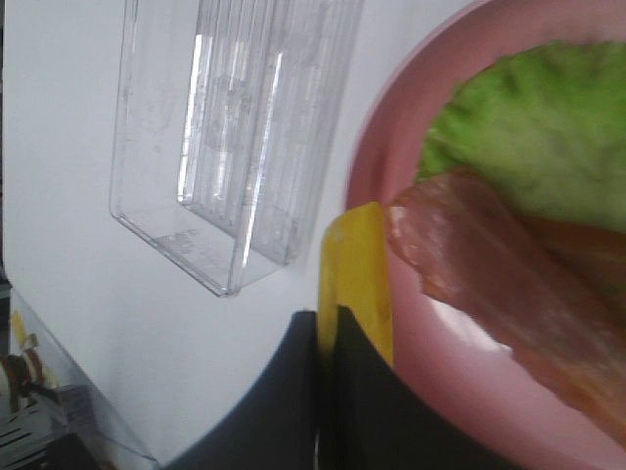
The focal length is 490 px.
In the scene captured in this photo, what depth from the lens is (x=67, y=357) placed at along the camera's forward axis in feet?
1.851

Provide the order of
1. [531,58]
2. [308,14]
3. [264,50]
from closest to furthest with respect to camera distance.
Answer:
[531,58] < [308,14] < [264,50]

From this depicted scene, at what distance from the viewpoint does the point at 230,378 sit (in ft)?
1.179

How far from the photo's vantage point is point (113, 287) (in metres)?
0.467

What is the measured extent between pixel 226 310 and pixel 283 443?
29.7cm

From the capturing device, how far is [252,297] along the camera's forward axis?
334mm

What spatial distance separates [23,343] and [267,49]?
148.7cm

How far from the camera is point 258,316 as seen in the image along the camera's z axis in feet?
1.091

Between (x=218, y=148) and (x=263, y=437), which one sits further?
(x=218, y=148)

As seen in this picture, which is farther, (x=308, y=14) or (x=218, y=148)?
(x=218, y=148)

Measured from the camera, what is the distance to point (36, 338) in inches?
53.80

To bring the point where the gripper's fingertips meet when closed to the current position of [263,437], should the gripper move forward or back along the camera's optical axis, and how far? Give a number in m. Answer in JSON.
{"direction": "back", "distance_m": 0.052}

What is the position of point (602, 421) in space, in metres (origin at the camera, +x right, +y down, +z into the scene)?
(0.104, 0.073, 0.177)

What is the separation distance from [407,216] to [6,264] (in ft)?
2.133

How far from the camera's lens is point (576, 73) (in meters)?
0.173

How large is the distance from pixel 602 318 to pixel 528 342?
26mm

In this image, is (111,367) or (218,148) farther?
(111,367)

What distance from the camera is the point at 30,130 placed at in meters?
0.561

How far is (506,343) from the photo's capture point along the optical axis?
0.188 metres

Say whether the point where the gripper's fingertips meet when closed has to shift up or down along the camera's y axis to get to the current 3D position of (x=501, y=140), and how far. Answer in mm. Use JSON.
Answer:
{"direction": "up", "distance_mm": 61}

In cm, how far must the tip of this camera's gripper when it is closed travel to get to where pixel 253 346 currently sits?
23.0

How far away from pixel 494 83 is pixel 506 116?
1.3 cm

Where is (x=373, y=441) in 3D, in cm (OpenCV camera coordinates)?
(0.8, 3.0, 6.6)

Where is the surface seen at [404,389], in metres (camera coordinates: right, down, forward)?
(0.015, 0.029, 0.082)

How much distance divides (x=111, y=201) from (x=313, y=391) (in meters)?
0.300

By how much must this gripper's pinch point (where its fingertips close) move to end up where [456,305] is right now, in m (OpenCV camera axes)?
(0.057, 0.004, 0.078)

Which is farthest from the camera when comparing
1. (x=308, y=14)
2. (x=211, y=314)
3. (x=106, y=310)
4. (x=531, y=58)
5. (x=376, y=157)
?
(x=106, y=310)
